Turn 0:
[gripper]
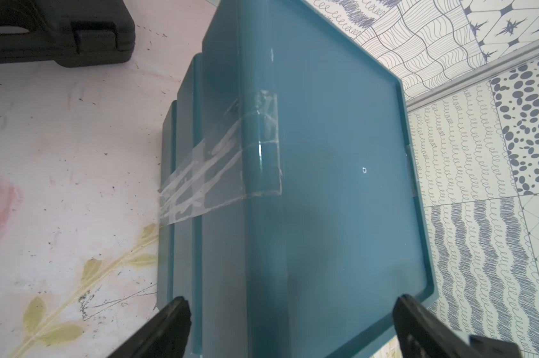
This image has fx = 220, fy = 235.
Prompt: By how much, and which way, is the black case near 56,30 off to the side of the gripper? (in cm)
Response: left: 20.4

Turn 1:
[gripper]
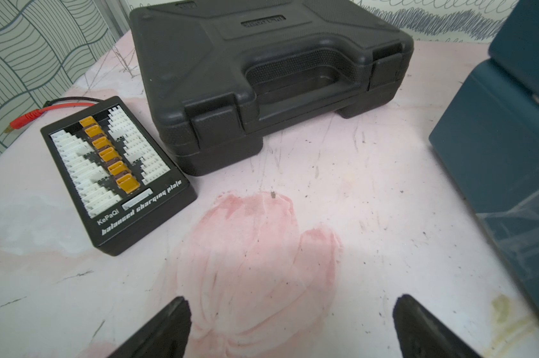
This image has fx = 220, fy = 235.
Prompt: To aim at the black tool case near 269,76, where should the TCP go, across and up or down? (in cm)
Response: left: 2.1, up: 8.3

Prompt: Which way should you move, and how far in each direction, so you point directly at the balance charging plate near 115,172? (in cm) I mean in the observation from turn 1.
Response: left: 13.4, up: 2.3

